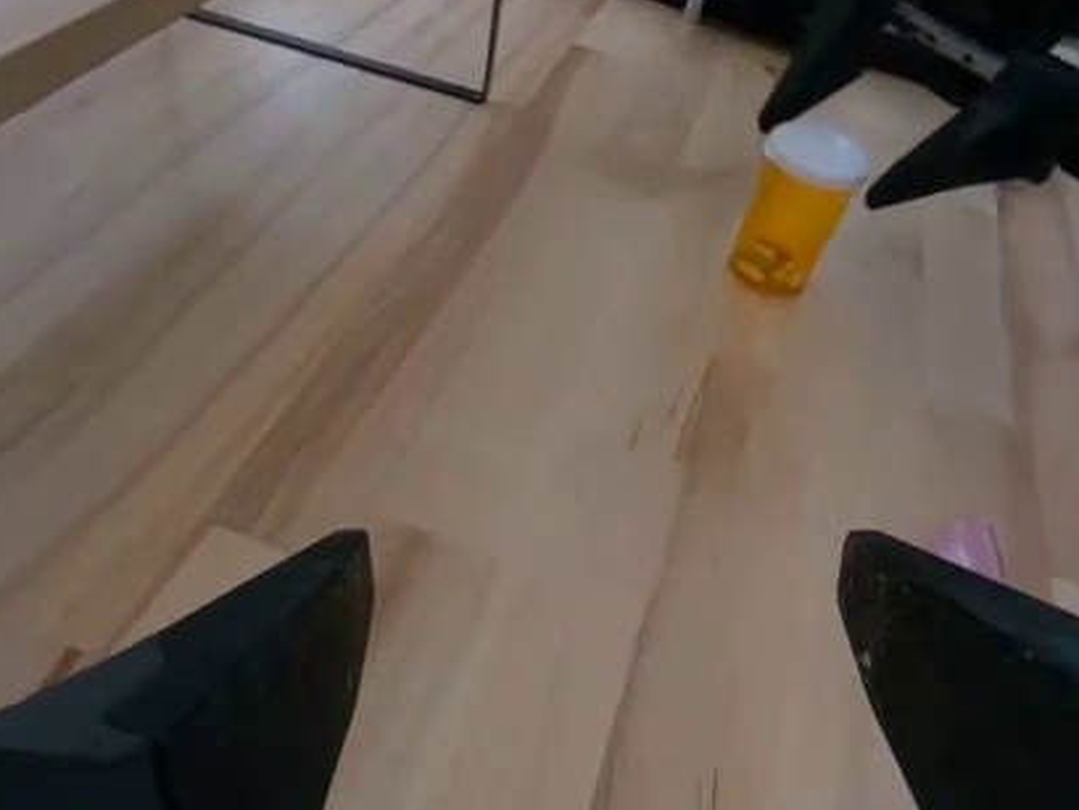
Operator: Can you estimate how long the big yellow bottle at pixel column 811, row 156 is? Roughly is fine.
Robot: ~8 cm
Operator: Would a 2.5 cm slot accommodate the big yellow bottle at pixel column 811, row 156 widthwise? (yes/no)
Robot: no
